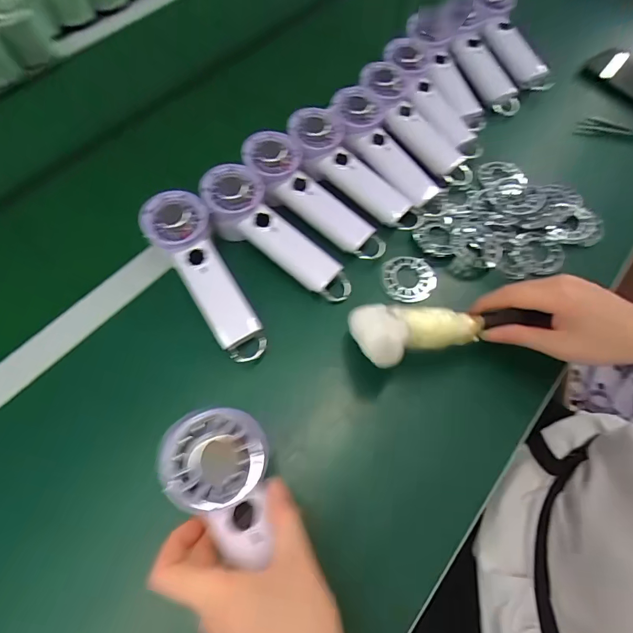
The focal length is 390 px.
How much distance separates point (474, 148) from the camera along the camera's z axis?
550mm

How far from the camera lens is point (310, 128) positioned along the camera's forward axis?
1.538 ft

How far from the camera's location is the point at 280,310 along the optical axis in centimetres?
44.5

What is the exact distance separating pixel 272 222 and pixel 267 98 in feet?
2.836

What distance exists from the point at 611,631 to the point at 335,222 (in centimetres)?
41.1

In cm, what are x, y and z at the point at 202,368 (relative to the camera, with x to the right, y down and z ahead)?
(-12.7, 5.7, 44.1)

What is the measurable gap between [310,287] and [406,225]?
0.141m

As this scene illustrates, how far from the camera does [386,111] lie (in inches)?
20.19

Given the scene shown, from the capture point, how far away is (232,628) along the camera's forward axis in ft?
0.749

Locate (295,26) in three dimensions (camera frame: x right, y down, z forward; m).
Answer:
(-0.040, -0.563, 0.747)

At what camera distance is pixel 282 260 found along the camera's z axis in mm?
433

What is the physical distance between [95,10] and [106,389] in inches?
25.99

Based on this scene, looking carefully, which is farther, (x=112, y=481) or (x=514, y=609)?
(x=112, y=481)

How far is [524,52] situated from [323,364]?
0.669 m

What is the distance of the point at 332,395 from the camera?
1.432 ft

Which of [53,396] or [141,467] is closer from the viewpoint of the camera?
[53,396]

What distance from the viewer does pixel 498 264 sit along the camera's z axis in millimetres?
445

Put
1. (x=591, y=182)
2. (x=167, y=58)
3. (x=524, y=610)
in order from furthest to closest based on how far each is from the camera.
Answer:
(x=591, y=182), (x=167, y=58), (x=524, y=610)

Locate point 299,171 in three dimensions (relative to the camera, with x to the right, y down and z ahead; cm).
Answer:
(-2.0, -17.3, 46.2)

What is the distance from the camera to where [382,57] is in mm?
560

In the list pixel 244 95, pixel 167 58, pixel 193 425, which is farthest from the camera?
pixel 244 95

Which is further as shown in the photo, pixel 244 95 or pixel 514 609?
pixel 244 95

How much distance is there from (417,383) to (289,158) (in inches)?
11.63
